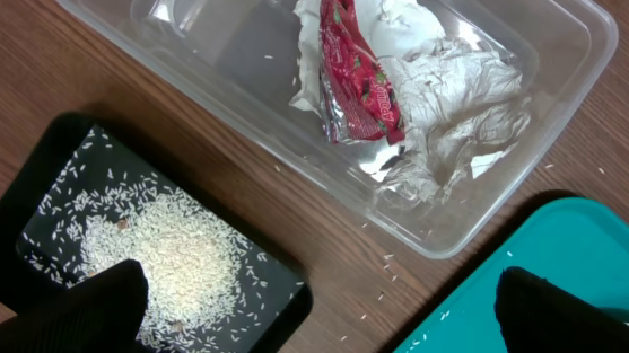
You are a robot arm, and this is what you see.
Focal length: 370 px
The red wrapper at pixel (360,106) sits 199 millimeters from the gripper's fingertips.
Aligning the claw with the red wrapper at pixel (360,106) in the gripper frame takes 29 millimeters to the right and 21 millimeters down.
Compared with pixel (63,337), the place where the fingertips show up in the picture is higher.
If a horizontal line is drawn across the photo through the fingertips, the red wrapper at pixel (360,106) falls above it.
